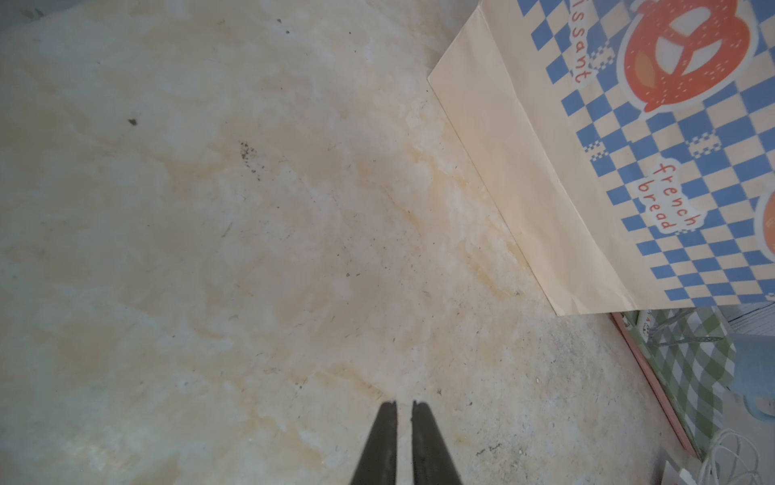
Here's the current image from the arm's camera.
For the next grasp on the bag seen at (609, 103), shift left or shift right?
Right
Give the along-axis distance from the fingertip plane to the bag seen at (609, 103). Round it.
0.13 m
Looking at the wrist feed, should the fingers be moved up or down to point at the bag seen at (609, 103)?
Up
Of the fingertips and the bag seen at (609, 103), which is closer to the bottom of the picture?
The fingertips
